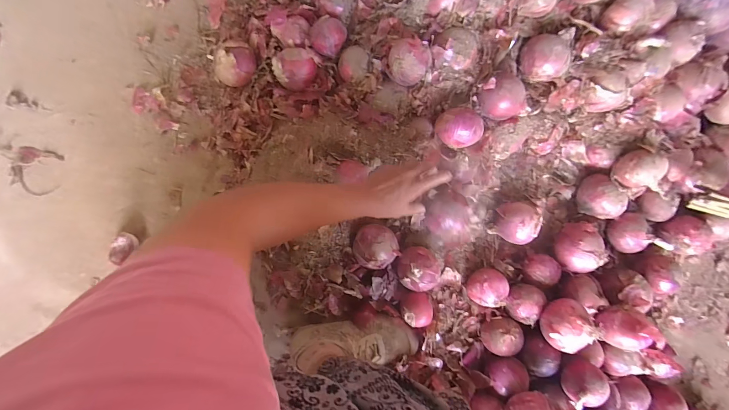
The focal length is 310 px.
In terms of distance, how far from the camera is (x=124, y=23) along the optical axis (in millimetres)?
686

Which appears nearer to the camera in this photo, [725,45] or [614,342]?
[614,342]

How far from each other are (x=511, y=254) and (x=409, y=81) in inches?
16.90

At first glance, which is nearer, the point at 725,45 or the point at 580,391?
the point at 580,391

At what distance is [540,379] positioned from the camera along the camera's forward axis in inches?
24.64

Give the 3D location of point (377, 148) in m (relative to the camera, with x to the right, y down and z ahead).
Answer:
(0.026, -0.111, 0.618)

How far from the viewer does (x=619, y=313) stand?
0.614 m

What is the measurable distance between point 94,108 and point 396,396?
2.660 ft

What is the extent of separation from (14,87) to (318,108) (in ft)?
2.098

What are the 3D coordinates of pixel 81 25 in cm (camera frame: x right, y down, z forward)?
(-61.4, -39.1, 68.3)

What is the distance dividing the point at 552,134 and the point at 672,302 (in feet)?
1.607

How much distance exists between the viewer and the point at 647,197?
26.97 inches

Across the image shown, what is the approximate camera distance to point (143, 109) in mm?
670

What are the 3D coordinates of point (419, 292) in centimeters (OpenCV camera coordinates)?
(11.0, 17.4, 62.6)

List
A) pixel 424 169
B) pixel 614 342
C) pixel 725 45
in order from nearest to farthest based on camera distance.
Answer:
pixel 424 169
pixel 614 342
pixel 725 45

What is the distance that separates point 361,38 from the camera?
647 millimetres

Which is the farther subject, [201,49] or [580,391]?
[201,49]

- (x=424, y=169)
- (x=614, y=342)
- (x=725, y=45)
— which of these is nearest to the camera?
(x=424, y=169)

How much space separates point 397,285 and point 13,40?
37.96 inches

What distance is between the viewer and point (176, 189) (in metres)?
0.656

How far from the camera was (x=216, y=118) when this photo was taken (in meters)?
0.682

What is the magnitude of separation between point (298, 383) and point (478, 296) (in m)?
0.425

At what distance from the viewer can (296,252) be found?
0.635 m
